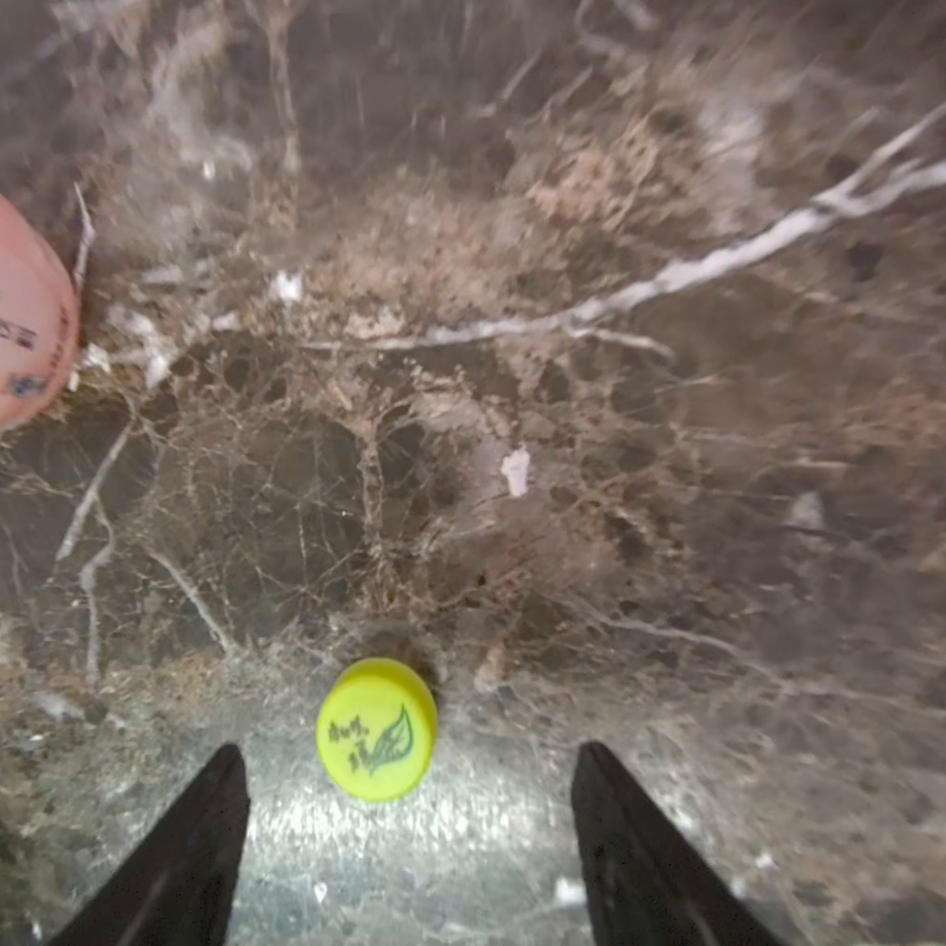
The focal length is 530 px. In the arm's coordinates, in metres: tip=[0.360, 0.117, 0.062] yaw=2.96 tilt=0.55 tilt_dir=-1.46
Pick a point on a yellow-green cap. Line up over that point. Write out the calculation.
Yellow-green cap: pixel (378, 717)
Going straight down, the gripper lands at: (437, 700)
Offset right in the image ~ -0.015 m
Offset up in the image ~ -0.004 m
Image right, in the arm's axes = (cos(yaw), sin(yaw)) = (cos(2.96), sin(2.96)) = (-0.984, 0.181)
Image up, in the arm's axes = (-sin(yaw), cos(yaw)) = (-0.181, -0.984)
Move = offset right * image right + offset up * image up = -0.015 * (-0.984, 0.181) + (-0.004) * (-0.181, -0.984) = (0.015, 0.001) m
Goal = tip + move = (0.360, 0.117) + (0.015, 0.001) = (0.375, 0.118) m
Length of the move = sqrt(0.015**2 + 0.001**2) = 0.015 m
Lined up before the move (within 0.02 m)? 0.015 < 0.02, so yes
